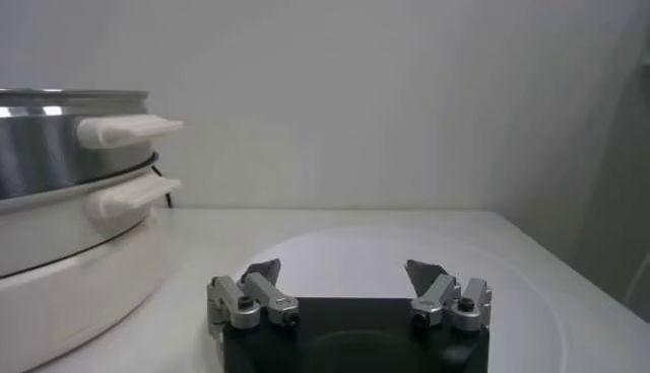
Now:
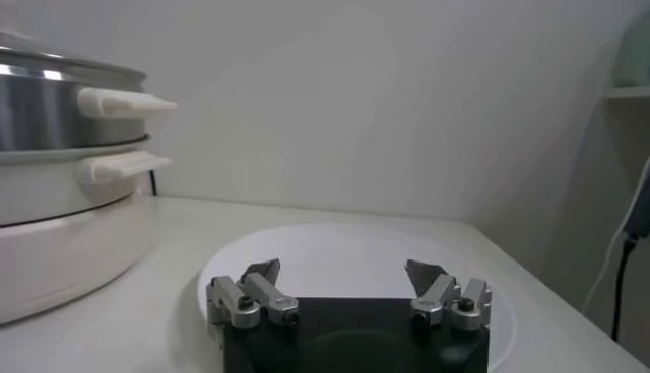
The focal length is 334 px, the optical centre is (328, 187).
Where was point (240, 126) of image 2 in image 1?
[250, 132]
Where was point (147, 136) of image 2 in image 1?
[155, 156]
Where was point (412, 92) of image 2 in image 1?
[427, 81]
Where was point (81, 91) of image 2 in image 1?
[81, 124]
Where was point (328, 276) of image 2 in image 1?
[354, 287]
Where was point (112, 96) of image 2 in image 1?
[112, 126]
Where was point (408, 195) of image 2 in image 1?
[429, 188]
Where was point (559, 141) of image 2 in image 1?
[589, 119]
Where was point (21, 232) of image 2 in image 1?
[36, 276]
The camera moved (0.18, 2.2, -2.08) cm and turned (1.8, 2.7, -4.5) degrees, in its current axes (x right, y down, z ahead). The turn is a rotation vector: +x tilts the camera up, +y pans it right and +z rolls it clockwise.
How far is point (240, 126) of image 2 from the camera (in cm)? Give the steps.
In image 1: (250, 132)
Lens distortion: small
Without the rotation = (250, 132) rotated by (-1.8, -2.7, 4.5) degrees = (238, 136)
Parallax in y = 136 - 126 = 10 px
Pixels from centre = 136 - 187 = -51 px
Depth = (focal length * move down - pixels from centre * move ahead) / parallax = (334 * 2.2 - (-51) * (-2.08)) / 10 = (734.8 - 106.08) / 10 = 628.72 / 10 = 62.9 cm
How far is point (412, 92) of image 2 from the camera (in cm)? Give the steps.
In image 1: (427, 81)
Lens distortion: small
Without the rotation = (427, 81) rotated by (-1.8, -2.7, 4.5) degrees = (417, 101)
Parallax in y = 101 - 92 = 9 px, too small to triangulate
Estimated depth: about 61.6 cm
